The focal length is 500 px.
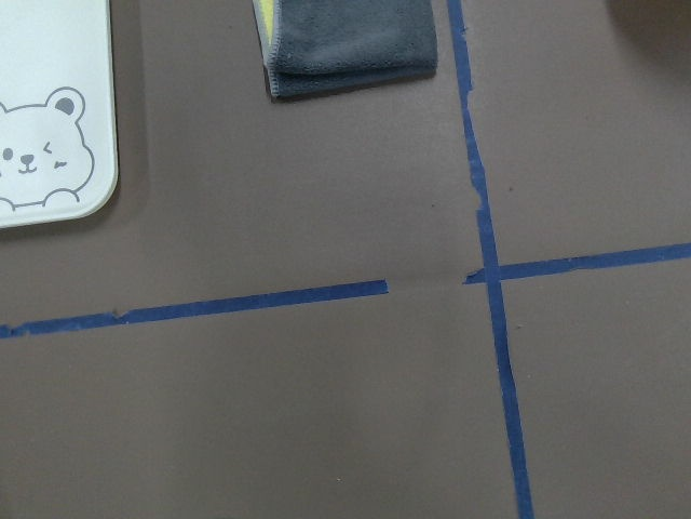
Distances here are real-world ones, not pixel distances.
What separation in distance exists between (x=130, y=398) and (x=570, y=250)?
322 mm

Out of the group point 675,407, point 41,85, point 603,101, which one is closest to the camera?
point 675,407

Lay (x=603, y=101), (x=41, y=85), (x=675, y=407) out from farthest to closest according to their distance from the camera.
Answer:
1. (x=41, y=85)
2. (x=603, y=101)
3. (x=675, y=407)

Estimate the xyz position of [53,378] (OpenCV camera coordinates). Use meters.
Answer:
(-0.210, 0.086, 0.356)

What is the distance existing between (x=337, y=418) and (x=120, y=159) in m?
0.246

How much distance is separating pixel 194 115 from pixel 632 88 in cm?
31.5

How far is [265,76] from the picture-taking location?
0.371 metres

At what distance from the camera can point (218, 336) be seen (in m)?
0.351

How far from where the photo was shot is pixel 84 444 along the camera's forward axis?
34.9 cm

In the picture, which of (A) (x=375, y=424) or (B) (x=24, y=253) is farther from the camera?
(B) (x=24, y=253)

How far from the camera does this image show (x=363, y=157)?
14.11 inches

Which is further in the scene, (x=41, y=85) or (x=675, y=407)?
(x=41, y=85)

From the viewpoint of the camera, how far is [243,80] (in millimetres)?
371

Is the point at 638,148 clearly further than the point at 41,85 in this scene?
No

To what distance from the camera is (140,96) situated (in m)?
0.376

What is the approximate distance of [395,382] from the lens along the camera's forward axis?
1.114 feet

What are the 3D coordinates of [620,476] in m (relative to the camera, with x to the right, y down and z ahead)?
(0.178, 0.142, 0.323)

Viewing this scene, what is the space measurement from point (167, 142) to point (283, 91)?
9.4cm

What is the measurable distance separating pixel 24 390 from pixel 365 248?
265 mm

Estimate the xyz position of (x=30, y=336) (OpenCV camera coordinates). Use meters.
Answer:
(-0.229, 0.057, 0.361)

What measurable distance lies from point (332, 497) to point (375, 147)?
0.243 metres

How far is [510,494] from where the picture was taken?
32.6cm

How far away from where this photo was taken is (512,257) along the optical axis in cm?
34.3
